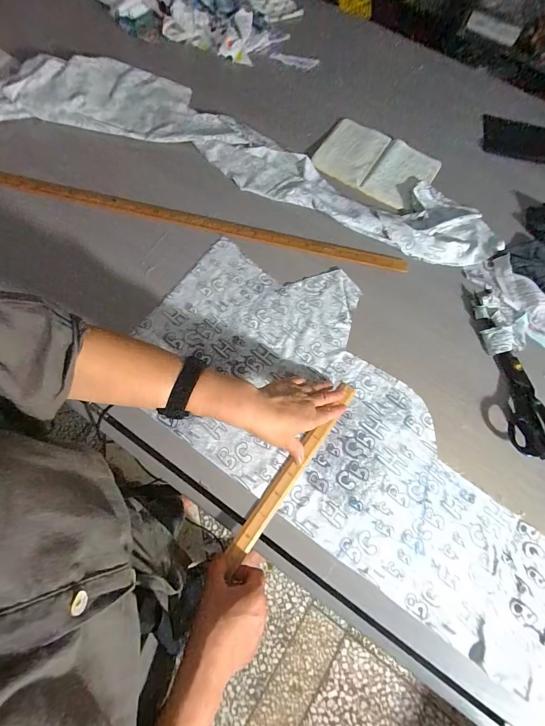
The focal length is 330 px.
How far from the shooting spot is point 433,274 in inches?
24.63

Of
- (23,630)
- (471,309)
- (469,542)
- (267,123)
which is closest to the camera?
(23,630)

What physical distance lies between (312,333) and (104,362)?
33.8cm

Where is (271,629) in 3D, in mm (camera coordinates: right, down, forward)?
(-2, 885, 1078)

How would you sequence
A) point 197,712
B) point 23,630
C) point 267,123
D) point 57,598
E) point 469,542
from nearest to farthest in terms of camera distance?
point 23,630
point 57,598
point 197,712
point 469,542
point 267,123

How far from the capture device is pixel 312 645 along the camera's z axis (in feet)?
3.516

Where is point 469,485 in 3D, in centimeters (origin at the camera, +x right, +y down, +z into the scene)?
(29.7, 18.5, 48.9)

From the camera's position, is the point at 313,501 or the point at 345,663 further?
the point at 345,663

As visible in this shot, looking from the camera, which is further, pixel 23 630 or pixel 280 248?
pixel 280 248

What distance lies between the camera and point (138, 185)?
0.713 meters

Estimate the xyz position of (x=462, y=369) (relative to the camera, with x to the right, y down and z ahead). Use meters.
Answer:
(0.323, 0.011, 0.552)

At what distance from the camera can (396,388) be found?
1.758 ft

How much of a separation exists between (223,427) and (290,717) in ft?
3.737

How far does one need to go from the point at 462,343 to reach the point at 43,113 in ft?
3.193

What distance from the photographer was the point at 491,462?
0.499m

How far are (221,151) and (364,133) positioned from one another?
1.110 ft

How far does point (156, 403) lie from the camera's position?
0.357 m

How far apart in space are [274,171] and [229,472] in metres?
0.606

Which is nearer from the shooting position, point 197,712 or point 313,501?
point 197,712

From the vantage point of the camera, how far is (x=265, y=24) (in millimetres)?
866

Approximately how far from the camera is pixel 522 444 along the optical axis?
508 millimetres

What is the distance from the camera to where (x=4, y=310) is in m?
0.267

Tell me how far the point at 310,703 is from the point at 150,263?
4.503 ft
